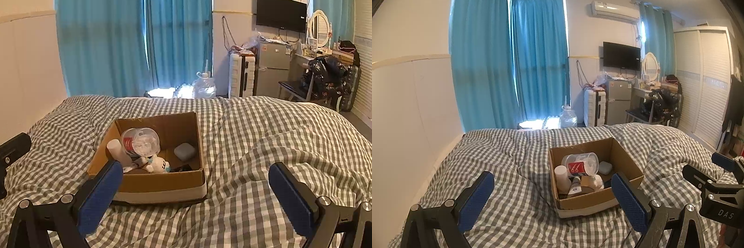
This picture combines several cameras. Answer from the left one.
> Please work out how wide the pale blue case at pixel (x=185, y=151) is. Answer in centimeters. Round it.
5 centimeters
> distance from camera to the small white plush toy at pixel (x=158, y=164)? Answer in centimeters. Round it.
36 centimeters
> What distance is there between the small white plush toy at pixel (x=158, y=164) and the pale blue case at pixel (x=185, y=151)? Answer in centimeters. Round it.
9 centimeters
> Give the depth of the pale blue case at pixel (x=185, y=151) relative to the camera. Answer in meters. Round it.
0.44 meters
